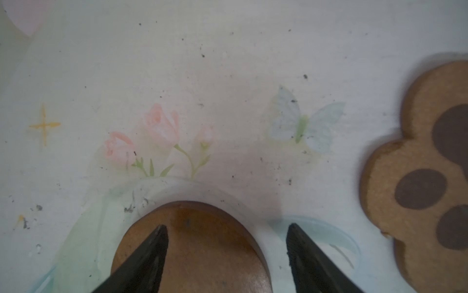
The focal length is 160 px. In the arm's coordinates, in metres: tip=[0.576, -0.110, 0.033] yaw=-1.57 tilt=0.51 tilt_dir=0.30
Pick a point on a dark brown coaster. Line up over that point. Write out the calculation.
Dark brown coaster: at (192, 251)
Where the gripper would land: (227, 232)
Gap right in the picture ≈ -0.022 m
Gap up in the picture ≈ -0.012 m
Picture right, in the arm's axes = (cos(yaw), sin(yaw)) = (cos(-1.57), sin(-1.57)) = (0.001, -1.000)
Picture up, in the arm's axes = (-sin(yaw), cos(yaw)) = (1.000, 0.001)
Move = gap right × picture right + gap up × picture up = -0.022 × (0.001, -1.000) + (-0.012) × (1.000, 0.001) = (-0.012, 0.022) m
New position = tip + move = (0.576, -0.110) + (-0.012, 0.022) = (0.564, -0.088) m
Distance to move = √((-0.012)² + 0.022²) = 0.025 m
Lined up before the move (within 0.02 m)? 0.025 ≥ 0.02, so no
